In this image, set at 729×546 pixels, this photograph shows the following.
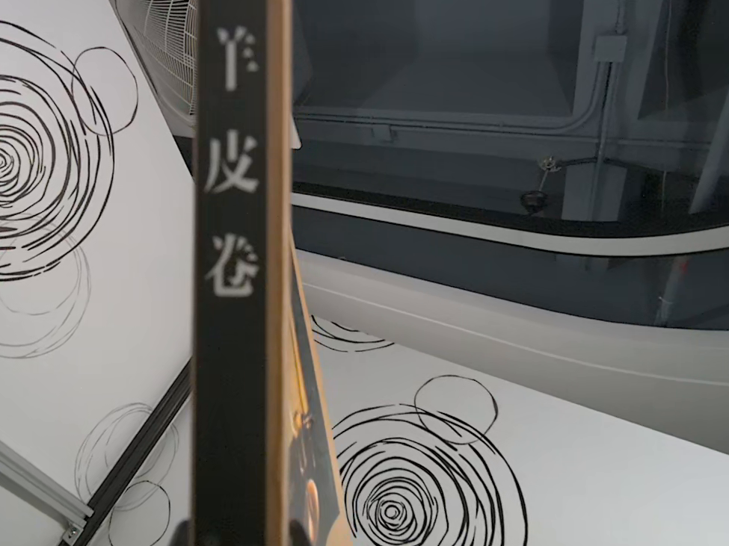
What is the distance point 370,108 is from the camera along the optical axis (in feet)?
8.513

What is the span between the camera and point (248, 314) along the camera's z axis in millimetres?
63

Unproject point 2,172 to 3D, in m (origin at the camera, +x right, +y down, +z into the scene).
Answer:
(-0.474, -0.124, 0.565)

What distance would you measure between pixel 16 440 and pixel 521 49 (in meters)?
2.483

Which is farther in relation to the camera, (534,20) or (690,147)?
(534,20)

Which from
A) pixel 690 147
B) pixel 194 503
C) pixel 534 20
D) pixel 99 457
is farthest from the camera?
pixel 534 20

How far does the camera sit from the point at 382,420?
2.893ft

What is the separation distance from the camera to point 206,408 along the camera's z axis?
2.45 inches

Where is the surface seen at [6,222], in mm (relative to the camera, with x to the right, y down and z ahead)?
(-483, -62, 584)

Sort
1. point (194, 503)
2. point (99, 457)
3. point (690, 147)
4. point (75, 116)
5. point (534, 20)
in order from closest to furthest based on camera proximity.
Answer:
1. point (194, 503)
2. point (75, 116)
3. point (99, 457)
4. point (690, 147)
5. point (534, 20)

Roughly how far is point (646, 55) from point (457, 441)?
170.9 cm

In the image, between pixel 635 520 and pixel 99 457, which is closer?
pixel 635 520

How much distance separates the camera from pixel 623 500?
770 millimetres

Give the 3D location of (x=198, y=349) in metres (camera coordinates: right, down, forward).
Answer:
(-0.022, 0.009, 0.062)

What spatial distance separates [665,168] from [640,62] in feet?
1.362

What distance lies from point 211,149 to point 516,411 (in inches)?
34.14

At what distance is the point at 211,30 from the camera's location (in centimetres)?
6.2

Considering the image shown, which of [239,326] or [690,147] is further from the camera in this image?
[690,147]

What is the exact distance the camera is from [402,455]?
2.756ft

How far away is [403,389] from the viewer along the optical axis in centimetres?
91.2

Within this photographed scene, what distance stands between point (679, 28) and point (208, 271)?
2.549m

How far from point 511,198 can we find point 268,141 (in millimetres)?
2557

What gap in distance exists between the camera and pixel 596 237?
2.012m
